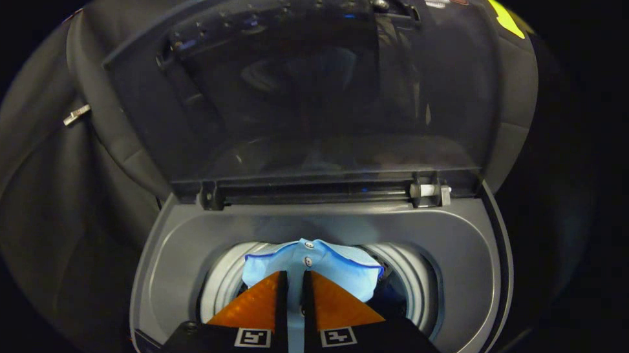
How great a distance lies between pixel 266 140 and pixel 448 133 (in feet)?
0.53

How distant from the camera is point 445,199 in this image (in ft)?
0.53

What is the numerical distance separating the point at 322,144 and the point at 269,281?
130 mm

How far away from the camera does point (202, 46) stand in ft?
0.40

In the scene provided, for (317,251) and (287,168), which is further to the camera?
(287,168)

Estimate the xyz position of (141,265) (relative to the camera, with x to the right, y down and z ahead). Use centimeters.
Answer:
(-17.8, 10.5, 14.5)

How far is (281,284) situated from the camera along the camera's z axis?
0.366ft

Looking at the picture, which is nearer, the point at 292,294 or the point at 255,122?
the point at 292,294

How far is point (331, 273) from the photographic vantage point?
12.9cm

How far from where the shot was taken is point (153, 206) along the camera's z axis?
2.251ft

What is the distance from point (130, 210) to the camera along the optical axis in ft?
1.89

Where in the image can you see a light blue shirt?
(312, 262)

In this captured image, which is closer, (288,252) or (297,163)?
(288,252)

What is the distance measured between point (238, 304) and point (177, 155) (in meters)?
0.20

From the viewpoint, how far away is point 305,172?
19.7 cm

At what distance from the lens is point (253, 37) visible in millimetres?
118

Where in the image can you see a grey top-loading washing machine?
[187,251]

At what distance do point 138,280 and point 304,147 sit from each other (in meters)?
0.22

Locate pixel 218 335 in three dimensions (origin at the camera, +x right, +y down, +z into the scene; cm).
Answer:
(-3.6, 7.1, 5.3)
